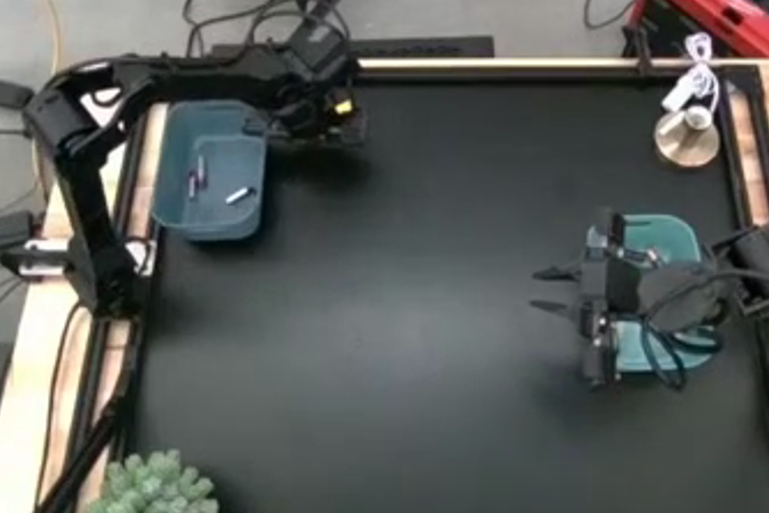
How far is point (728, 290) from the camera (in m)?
0.69
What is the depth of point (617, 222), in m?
0.79
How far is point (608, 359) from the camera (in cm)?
74.8
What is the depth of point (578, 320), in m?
0.77
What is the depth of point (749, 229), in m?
0.72
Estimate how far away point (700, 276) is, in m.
0.65
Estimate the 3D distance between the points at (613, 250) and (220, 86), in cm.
47.1
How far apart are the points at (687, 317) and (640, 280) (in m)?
0.10
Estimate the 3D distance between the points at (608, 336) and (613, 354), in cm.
2.1
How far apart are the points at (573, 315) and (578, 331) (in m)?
0.02
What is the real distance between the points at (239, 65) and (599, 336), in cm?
51.0
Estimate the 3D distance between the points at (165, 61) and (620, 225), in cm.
51.6
